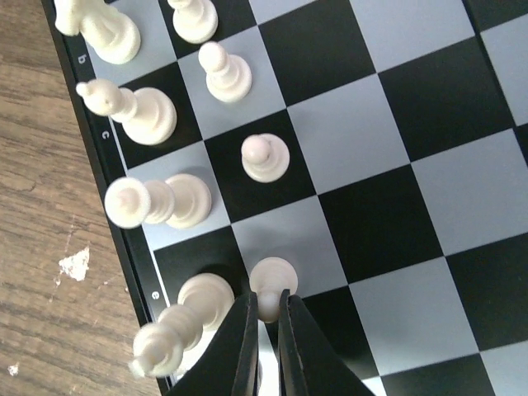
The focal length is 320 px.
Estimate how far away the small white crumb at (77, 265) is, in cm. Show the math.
Real size ≈ 1.1 cm
Edges: (72, 256), (84, 279)
Apparent size = √((84 - 72)² + (279 - 256)²) = 26 px
Distance from the camera = focal length × real size / apparent size = 320 × 1.1 / 26 = 13.5 cm
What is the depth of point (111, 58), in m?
0.117
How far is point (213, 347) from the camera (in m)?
0.062
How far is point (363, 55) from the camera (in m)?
0.107
